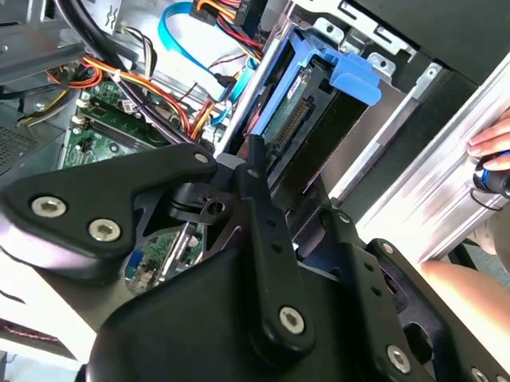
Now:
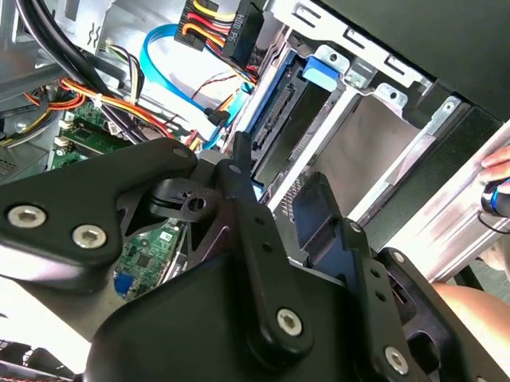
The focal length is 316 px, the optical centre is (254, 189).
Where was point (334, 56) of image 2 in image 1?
[330, 27]
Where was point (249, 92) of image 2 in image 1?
[254, 68]
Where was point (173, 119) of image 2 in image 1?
[182, 99]
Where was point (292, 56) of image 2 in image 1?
[293, 30]
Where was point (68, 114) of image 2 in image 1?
[84, 93]
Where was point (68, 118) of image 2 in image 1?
[85, 98]
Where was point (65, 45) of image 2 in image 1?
[89, 23]
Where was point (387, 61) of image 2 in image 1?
[376, 31]
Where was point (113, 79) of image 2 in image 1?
[127, 61]
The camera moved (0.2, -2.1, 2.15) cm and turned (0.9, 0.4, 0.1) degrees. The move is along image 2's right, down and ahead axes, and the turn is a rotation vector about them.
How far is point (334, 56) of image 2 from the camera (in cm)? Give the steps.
In image 1: (330, 27)
Lens distortion: small
Corrected for the turn = (330, 27) rotated by (-0.9, -0.4, -0.1) degrees = (327, 33)
Disparity in y = 33 - 56 = -23 px
Pixels from centre = 33 - 189 = -156 px
Depth = (focal length * move down - pixels from centre * move ahead) / disparity = (316 * (-2.1) - (-156) * 2.15) / (-23) = (-663.6 - (-335.4)) / (-23) = -328.2 / (-23) = 14.3 cm
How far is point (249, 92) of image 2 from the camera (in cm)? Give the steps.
In image 1: (254, 68)
Lens distortion: small
Corrected for the turn = (254, 68) rotated by (-0.9, -0.4, -0.1) degrees = (252, 74)
Disparity in y = 74 - 92 = -18 px
Pixels from centre = 74 - 189 = -115 px
Depth = (focal length * move down - pixels from centre * move ahead) / disparity = (316 * (-2.1) - (-115) * 2.15) / (-18) = (-663.6 - (-247.25)) / (-18) = -416.35 / (-18) = 23.1 cm
